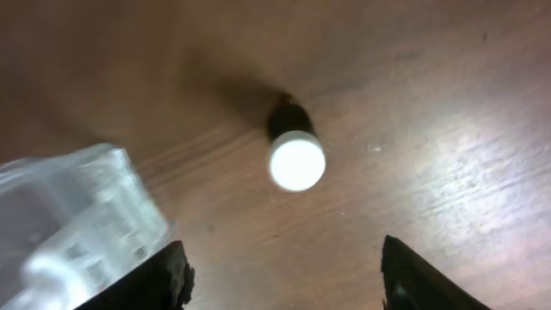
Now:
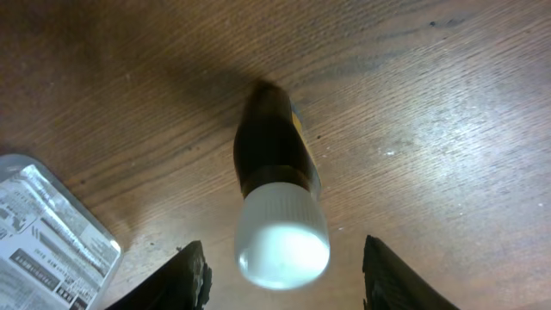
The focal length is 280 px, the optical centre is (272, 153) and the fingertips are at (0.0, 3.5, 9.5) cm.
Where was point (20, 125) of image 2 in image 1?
[111, 122]
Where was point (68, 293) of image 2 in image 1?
[134, 241]
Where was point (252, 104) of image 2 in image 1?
[277, 106]
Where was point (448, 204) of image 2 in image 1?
[427, 194]
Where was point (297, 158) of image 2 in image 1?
[306, 126]
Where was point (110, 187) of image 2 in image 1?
[167, 172]
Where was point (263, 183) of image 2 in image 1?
[283, 132]
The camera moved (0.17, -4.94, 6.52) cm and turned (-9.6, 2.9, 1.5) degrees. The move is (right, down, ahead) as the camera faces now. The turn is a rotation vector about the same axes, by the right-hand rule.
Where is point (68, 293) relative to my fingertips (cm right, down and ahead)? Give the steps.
Match in image 1: (134, 241)
Lens distortion: small
Without the rotation = (134, 241) rotated by (9.6, -2.9, -1.5) degrees = (123, 197)
Shift in y = 197 - 293 = -96 px
Pixels from centre = 197 - 153 = 44 px
Depth = (focal length × move down - pixels from centre × move ahead) / shift = (280 × (-4.94) - 44 × 6.52) / (-96) = (-1383.2 - 286.88) / (-96) = -1670.08 / (-96) = 17.4 cm
Right of the camera ≈ -12.9 cm
Down from the camera ≈ 8.8 cm
Offset = (right, down, depth) - fingertips = (-12.9, 8.8, 17.4) - (0.0, 3.5, 9.5) = (-12.9, 5.3, 7.9) cm
Between the fingers? no
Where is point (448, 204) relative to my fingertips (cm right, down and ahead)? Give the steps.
Match in image 1: (427, 194)
Lens distortion: small
Without the rotation = (427, 194) rotated by (9.6, -2.9, -1.5) degrees = (408, 143)
Shift in y = 143 - 204 = -61 px
Pixels from centre = 143 - 153 = -10 px
Depth = (focal length × move down - pixels from centre × move ahead) / shift = (280 × (-4.94) - (-10) × 6.52) / (-61) = (-1383.2 - (-65.2)) / (-61) = -1318 / (-61) = 21.6 cm
Right of the camera = (x - centre x) × depth / focal length = (448 - 272) × 21.6 / 280 = 13.6 cm
Down from the camera = (y - centre y) × depth / focal length = (204 - 153) × 21.6 / 280 = 3.9 cm
Offset = (right, down, depth) - fingertips = (13.6, 3.9, 21.6) - (0.0, 3.5, 9.5) = (13.6, 0.4, 12.1) cm
Between the fingers? no
